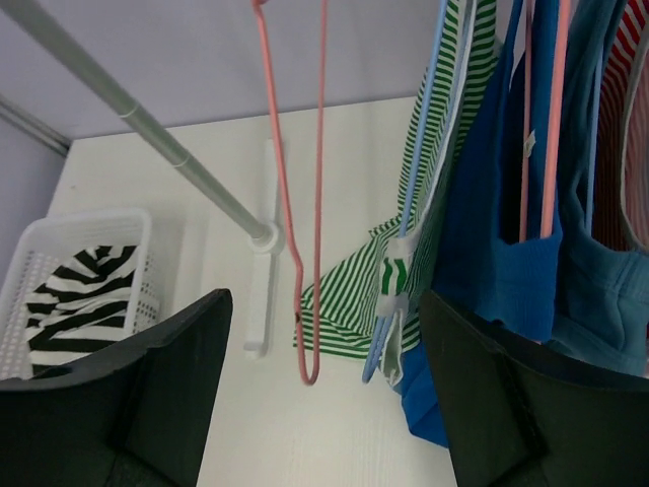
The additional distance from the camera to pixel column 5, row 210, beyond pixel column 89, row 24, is 0.204 m.
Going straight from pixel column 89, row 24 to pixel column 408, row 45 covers 0.478 m.
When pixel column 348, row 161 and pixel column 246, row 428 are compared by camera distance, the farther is pixel column 348, row 161.
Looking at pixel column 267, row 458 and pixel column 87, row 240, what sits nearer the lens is pixel column 267, row 458.
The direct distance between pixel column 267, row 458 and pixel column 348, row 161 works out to 0.466 m.
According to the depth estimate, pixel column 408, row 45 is 0.586 m from the camera.
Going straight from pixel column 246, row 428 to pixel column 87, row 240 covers 0.436 m.
